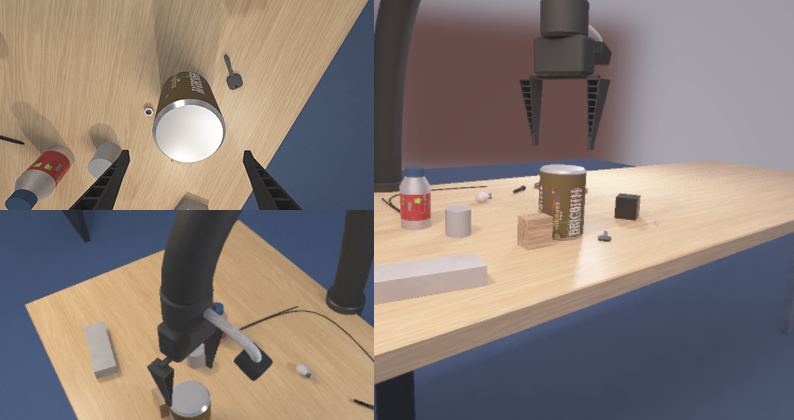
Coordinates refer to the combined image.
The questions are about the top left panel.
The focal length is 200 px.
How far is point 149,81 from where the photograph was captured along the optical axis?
0.955 feet

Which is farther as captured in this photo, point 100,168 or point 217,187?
point 217,187

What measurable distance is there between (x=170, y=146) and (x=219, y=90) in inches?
5.14

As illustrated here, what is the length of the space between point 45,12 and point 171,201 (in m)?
0.36

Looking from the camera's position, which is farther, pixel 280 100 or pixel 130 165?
pixel 130 165

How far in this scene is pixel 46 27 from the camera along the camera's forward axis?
0.846 ft

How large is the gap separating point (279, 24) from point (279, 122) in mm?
150

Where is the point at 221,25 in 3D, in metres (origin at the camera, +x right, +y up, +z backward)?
(0.045, 0.103, -0.263)

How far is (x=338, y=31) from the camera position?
0.27 m

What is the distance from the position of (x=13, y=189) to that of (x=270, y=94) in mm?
472

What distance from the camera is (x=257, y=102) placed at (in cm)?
31.0

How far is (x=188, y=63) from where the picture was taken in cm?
28.2

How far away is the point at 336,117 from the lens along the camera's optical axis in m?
1.08

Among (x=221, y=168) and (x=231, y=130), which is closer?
(x=231, y=130)

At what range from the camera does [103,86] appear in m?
0.29

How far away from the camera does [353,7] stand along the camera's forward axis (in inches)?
10.21

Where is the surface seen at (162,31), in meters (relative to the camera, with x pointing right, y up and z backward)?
(-0.032, 0.096, -0.264)
